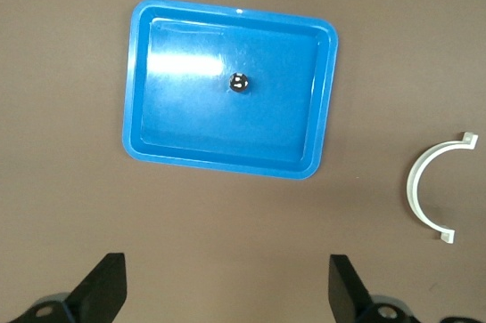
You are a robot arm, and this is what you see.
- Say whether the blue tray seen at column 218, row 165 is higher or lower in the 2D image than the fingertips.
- higher
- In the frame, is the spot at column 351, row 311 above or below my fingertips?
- below
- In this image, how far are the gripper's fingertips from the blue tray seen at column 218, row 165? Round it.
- 42 centimetres
